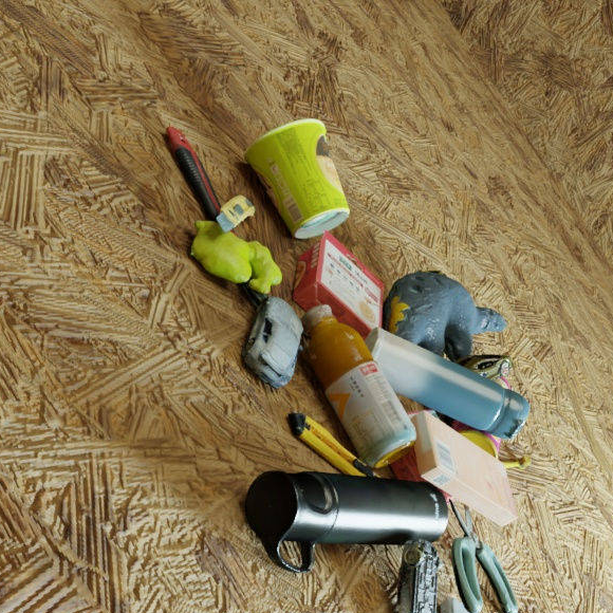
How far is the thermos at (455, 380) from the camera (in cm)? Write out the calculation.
Edges: (366, 344), (527, 419)
True size across the view: about 21.4 cm
Size in the image = sqrt((527 - 366)^2 + (419 - 344)^2) = 178 px
Focal length: about 970 px
Depth = focal length * true size / size in the image = 970 * 21.4 / 178 = 116.6 cm
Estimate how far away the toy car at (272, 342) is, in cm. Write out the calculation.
Edges: (288, 303), (262, 381)
True size across the view: about 8.6 cm
Size in the image = sqrt((288 - 262)^2 + (381 - 303)^2) = 82 px
Depth = focal length * true size / size in the image = 970 * 8.6 / 82 = 101.7 cm
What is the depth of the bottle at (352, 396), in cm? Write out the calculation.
Edges: (315, 306), (396, 459)
True size across the view: about 19.2 cm
Size in the image = sqrt((396 - 315)^2 + (459 - 306)^2) = 173 px
Depth = focal length * true size / size in the image = 970 * 19.2 / 173 = 107.7 cm
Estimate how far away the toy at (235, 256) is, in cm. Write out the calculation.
Edges: (193, 238), (282, 280)
True size across the view: about 10.5 cm
Size in the image = sqrt((282 - 193)^2 + (280 - 238)^2) = 98 px
Depth = focal length * true size / size in the image = 970 * 10.5 / 98 = 103.9 cm
